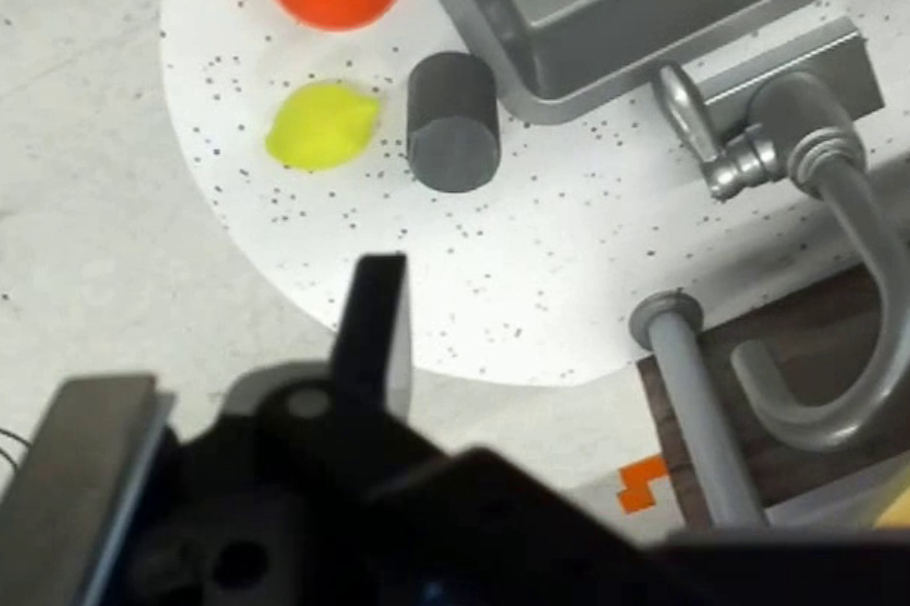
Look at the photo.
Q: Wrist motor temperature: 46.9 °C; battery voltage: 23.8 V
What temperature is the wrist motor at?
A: 46.9 °C
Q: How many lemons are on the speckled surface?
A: Just one.
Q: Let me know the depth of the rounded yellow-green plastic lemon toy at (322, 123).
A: 52.2 centimeters.
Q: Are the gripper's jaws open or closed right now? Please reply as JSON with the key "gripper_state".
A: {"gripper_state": "open"}
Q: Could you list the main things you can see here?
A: I can see a yellow lemon, a dark grey cylinder, part of a round orange-red object, a grey sink basin, a curved faucet and a black gripper on or around a speckled white countertop.
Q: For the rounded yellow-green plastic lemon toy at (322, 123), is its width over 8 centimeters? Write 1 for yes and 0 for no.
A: 0
